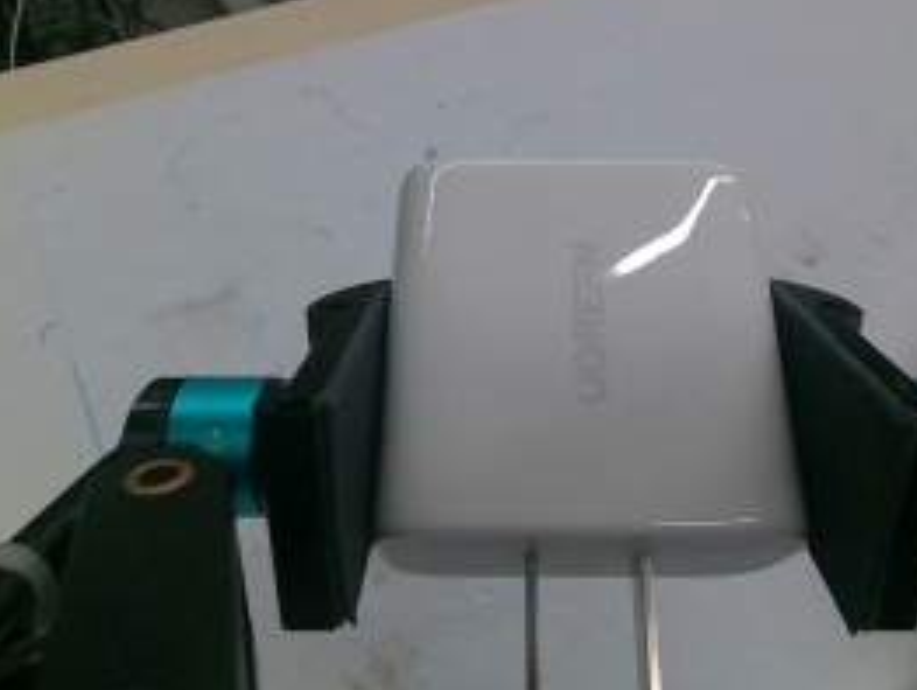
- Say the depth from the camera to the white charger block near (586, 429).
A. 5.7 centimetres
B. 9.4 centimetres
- B
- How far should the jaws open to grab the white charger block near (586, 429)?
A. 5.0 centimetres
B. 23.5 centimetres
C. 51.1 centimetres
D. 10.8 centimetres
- A
